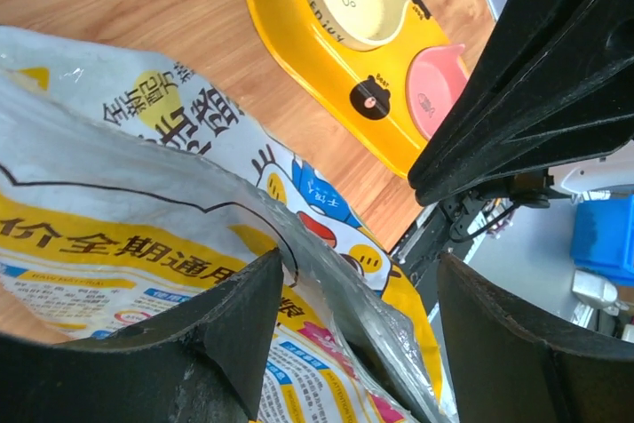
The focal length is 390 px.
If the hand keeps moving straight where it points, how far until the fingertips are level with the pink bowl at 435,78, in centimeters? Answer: roughly 40.2 centimeters
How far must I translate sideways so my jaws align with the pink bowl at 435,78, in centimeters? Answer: right: 10.1 centimeters
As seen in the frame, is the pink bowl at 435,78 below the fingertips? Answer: no
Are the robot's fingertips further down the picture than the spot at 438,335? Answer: no
